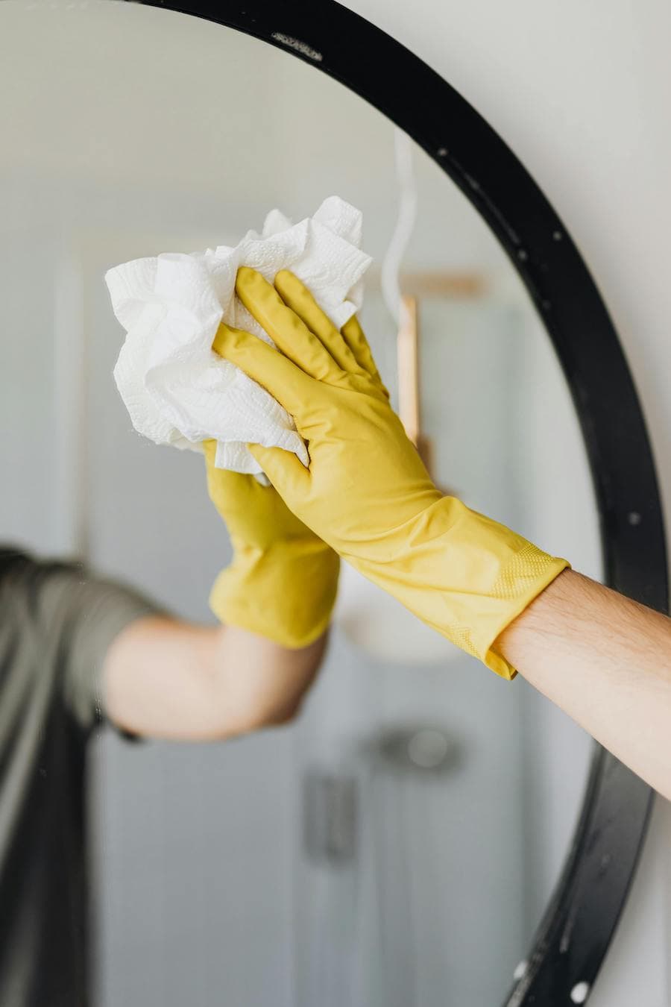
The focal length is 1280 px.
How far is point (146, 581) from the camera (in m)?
0.777
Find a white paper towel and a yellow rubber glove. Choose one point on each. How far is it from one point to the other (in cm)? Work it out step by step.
White paper towel: at (191, 324), depth ~ 68.2 cm
Yellow rubber glove: at (379, 477), depth ~ 73.4 cm
Gap across the image ~ 12.9 cm
Depth gap = 73.4 - 68.2 = 5.2 cm
Distance = sqrt(gap across the image**2 + depth gap**2) = sqrt(12.9**2 + 5.2**2) = 13.9 cm
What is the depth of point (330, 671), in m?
0.832
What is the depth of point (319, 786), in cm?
82.1
